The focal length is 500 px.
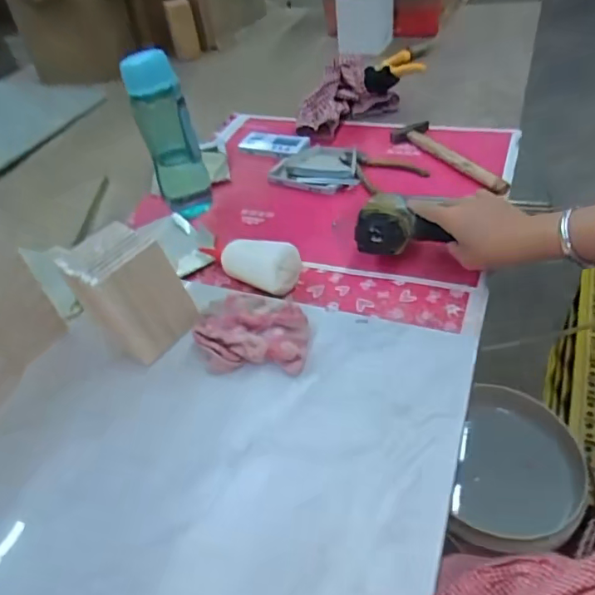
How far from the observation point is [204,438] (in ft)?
1.583

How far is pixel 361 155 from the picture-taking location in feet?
2.771

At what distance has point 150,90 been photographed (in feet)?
2.139

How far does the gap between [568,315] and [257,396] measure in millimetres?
900

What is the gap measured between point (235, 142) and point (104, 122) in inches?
11.86

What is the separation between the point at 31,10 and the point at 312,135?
2.820 feet

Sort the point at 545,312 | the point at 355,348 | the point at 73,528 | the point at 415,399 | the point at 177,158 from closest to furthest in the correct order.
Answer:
the point at 73,528
the point at 415,399
the point at 355,348
the point at 177,158
the point at 545,312

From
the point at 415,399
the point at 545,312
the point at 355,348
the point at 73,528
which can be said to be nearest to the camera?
the point at 73,528

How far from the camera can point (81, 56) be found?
131.5 cm

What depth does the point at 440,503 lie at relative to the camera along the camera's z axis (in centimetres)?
40.7

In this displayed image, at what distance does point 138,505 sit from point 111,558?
0.147 ft

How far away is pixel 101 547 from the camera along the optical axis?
0.412 meters

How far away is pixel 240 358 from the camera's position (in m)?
0.526

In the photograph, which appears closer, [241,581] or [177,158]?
[241,581]

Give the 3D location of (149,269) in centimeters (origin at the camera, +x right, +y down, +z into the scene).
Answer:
(-15.6, -2.9, 52.8)

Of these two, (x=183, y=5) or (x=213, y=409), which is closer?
(x=213, y=409)

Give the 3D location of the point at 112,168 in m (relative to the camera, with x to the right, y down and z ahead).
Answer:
(-0.365, -0.255, 0.986)

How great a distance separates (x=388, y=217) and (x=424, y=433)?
25.7cm

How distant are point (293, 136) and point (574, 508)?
2.414 feet

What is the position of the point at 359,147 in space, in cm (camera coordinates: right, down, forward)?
(10.9, -26.3, 87.6)

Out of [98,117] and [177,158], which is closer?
[177,158]

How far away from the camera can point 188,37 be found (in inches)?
53.10

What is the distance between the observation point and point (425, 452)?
0.440 m
